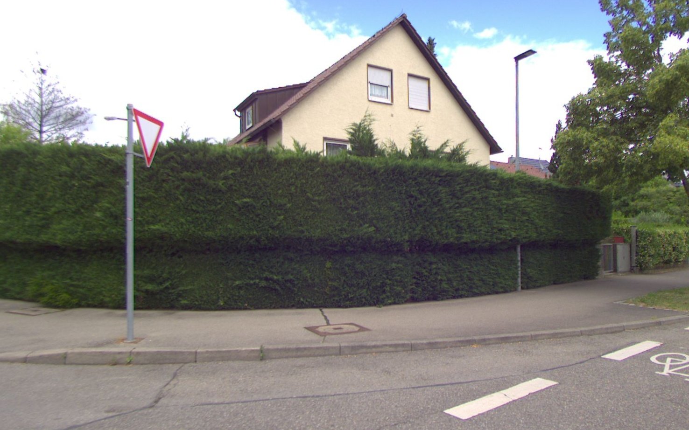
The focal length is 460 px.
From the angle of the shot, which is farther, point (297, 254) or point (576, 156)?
point (576, 156)

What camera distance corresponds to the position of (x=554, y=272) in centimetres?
1319

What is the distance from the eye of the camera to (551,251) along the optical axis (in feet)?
43.2

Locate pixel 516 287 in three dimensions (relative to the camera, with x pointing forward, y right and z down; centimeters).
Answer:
(1184, 451, 185)

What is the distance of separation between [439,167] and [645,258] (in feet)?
41.5

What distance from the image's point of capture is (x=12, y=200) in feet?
30.1

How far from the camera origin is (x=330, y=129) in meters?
16.3

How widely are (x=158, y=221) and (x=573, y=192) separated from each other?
11.3 metres

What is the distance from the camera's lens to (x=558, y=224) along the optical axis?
1264 cm

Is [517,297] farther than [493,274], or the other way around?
[493,274]

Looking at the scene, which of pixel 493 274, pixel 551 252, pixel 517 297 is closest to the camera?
pixel 517 297

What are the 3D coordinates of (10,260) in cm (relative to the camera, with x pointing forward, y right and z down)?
(989, -677, 89)

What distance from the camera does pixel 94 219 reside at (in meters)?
8.53

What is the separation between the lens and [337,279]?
29.4 ft

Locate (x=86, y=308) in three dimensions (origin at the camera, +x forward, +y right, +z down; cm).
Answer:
(881, -472, 167)

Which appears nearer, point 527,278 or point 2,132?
point 527,278

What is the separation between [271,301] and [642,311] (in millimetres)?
7056

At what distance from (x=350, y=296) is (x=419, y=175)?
2.71 m

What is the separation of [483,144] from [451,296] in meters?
11.5

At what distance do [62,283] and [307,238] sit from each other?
472 cm

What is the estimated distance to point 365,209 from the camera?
888 cm

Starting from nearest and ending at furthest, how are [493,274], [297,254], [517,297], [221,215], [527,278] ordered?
[221,215], [297,254], [517,297], [493,274], [527,278]

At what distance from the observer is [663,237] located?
1841 cm
